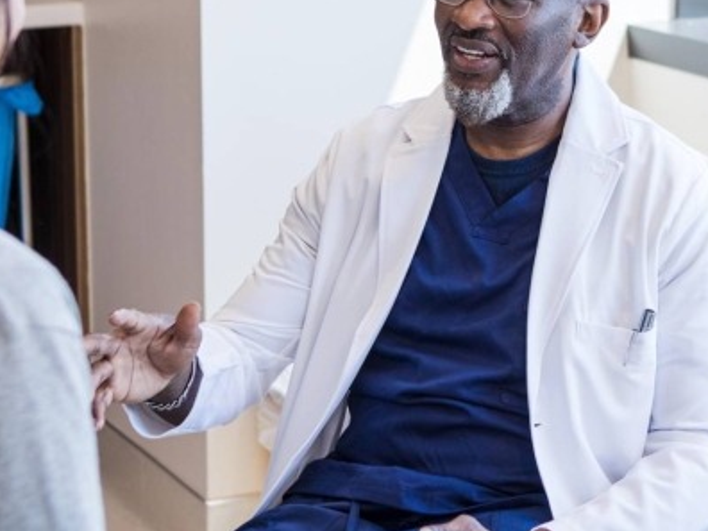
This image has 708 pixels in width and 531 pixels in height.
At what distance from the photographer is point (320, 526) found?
3162mm

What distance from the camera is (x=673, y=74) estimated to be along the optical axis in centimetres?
504

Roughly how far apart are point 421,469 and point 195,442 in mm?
1741

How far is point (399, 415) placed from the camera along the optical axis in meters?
3.26

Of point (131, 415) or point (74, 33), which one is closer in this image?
point (131, 415)

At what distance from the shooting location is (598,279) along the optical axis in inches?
127

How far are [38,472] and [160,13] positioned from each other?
3.18 metres

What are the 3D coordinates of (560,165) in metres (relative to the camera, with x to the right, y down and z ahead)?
(0.24, -0.12, 3.26)

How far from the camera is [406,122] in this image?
11.4ft

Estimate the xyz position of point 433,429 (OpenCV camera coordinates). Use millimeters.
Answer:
(93, 192, 3223)

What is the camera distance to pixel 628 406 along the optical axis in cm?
316

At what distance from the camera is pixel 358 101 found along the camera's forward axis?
4.82m

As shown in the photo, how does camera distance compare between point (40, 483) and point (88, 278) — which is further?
point (88, 278)

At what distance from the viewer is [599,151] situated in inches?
129

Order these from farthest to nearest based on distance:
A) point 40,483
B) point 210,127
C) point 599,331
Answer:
point 210,127 → point 599,331 → point 40,483

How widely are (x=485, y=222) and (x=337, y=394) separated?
0.27 m

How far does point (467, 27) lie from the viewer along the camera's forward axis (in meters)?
3.31

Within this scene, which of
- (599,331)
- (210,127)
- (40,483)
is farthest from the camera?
(210,127)

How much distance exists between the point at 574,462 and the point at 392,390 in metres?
0.26

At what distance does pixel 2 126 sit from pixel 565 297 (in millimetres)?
2402

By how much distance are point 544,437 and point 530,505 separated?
3.3 inches

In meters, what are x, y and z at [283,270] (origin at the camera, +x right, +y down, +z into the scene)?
(-0.09, 0.01, 3.43)
